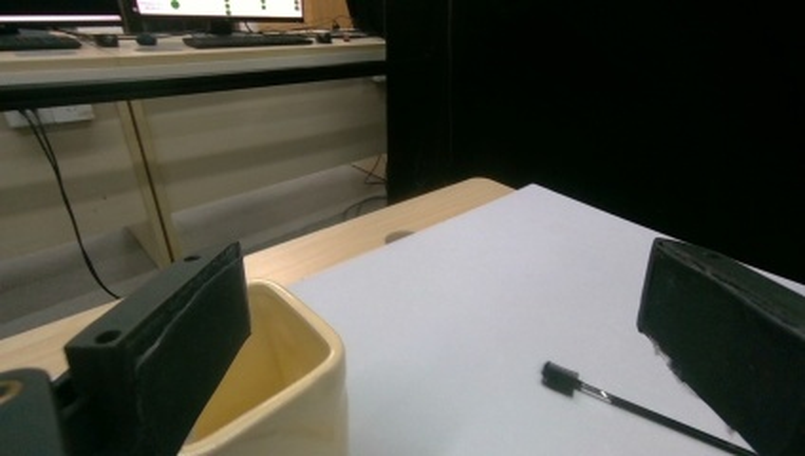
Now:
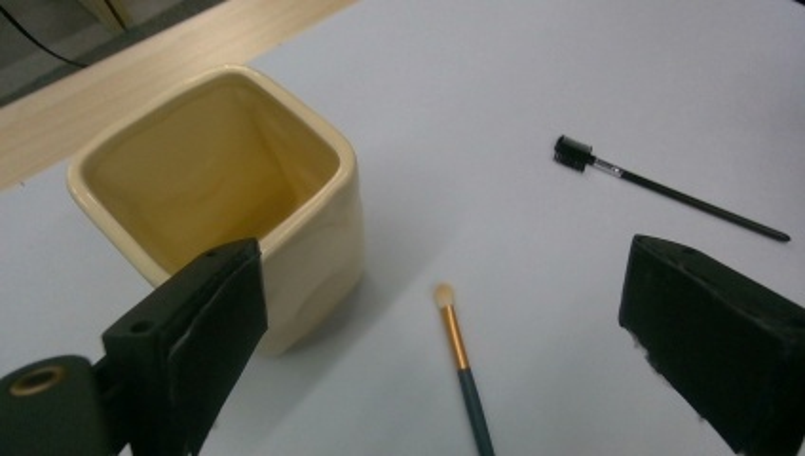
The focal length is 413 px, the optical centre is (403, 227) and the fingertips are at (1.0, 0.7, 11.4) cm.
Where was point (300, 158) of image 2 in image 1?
[298, 357]
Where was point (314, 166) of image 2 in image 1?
[308, 362]
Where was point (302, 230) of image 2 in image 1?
[282, 413]
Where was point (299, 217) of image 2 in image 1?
[283, 397]
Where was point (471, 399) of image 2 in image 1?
out of view
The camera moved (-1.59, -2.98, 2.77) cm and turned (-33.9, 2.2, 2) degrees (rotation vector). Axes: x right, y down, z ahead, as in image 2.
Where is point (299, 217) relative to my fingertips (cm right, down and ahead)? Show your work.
In image 1: (283, 397)
Lens distortion: small
Without the rotation = (283, 397) rotated by (33.9, -2.2, -2) degrees = (274, 147)
Shift in y = 147 - 217 = -70 px
Pixels from centre = 147 - 227 = -80 px
Depth = (focal length * move down - pixels from centre * move ahead) / shift = (413 * (-2.98) - (-80) * 2.77) / (-70) = (-1230.74 - (-221.6)) / (-70) = -1009.14 / (-70) = 14.4 cm
Right of the camera = (x - centre x) * depth / focal length = (299 - 403) * 14.4 / 413 = -3.6 cm
Down from the camera = (y - centre y) * depth / focal length = (217 - 227) * 14.4 / 413 = -0.3 cm
From the fingertips = (right, down, depth) - fingertips = (-3.6, -0.3, 14.4) - (1.0, 0.7, 11.4) = (-4.6, -1.0, 3.0) cm
Would closing now pinch that exact spot? no
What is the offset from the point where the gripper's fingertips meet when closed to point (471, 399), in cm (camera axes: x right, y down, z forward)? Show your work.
In image 1: out of view, so can't triangulate
Estimated depth ~ 21.5 cm
Right of the camera = (x - centre x) * depth / focal length = (471 - 403) * 21.5 / 413 = 3.5 cm
Down from the camera = (y - centre y) * depth / focal length = (399 - 227) * 21.5 / 413 = 9.0 cm
From the fingertips = (right, down, depth) - fingertips = (3.5, 9.0, 21.5) - (1.0, 0.7, 11.4) = (2.5, 8.3, 10.1) cm
Would closing now pinch that exact spot? no
